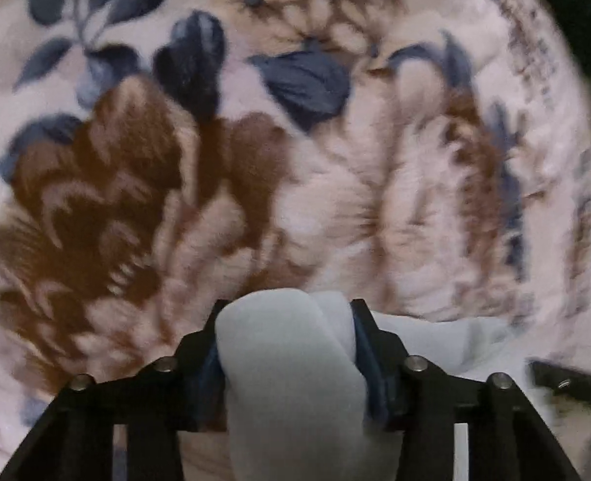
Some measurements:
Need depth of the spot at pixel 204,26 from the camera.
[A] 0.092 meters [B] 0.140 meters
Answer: A
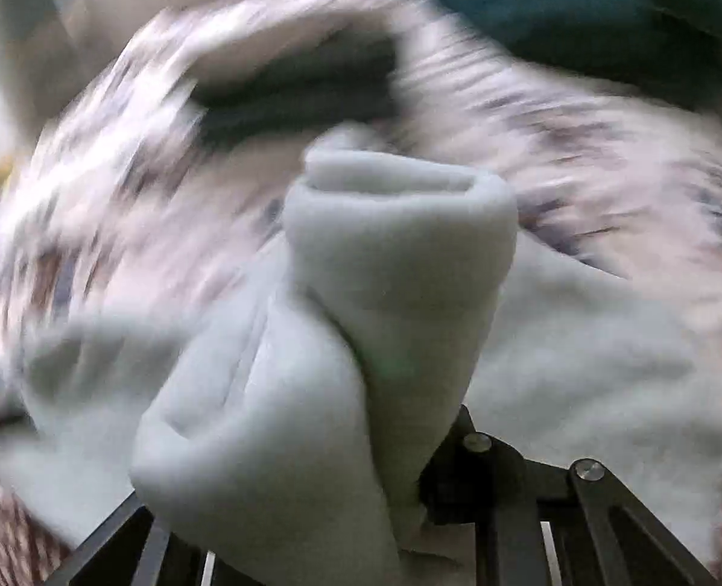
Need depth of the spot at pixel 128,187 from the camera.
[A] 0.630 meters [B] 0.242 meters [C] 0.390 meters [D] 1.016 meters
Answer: C
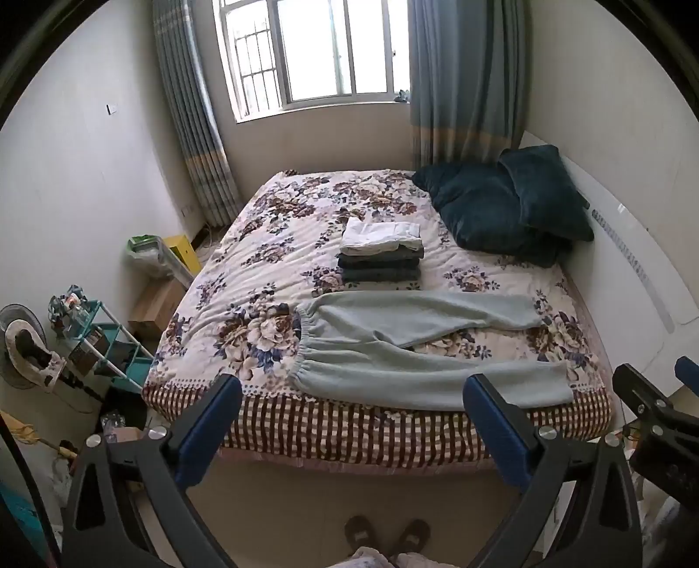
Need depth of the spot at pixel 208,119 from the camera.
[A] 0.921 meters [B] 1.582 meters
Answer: B
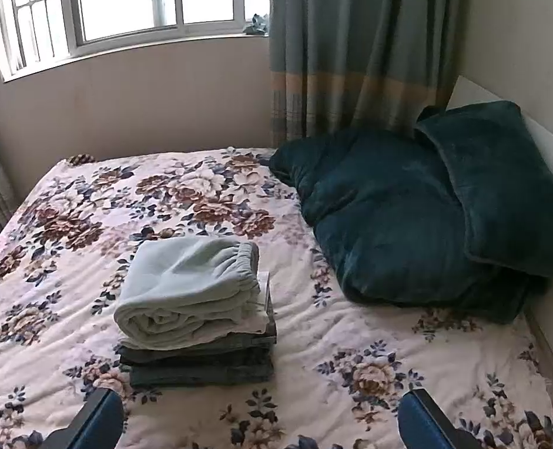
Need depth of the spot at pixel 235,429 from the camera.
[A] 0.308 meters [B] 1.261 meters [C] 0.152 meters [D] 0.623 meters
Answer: D
